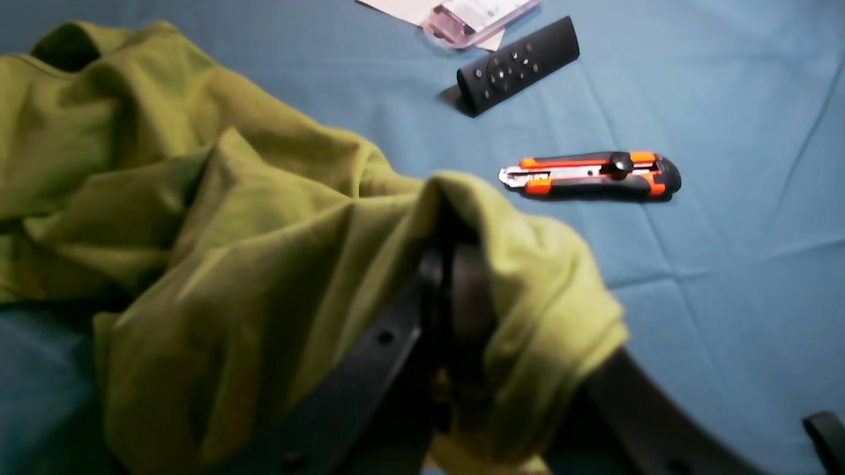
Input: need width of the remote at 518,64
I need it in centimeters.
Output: Close to 3.9 centimeters.
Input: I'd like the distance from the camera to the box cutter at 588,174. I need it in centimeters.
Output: About 40.6 centimeters from the camera.
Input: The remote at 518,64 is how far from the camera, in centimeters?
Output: That's 43.7 centimeters.
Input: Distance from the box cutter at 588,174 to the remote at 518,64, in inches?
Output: approx 4.9 inches
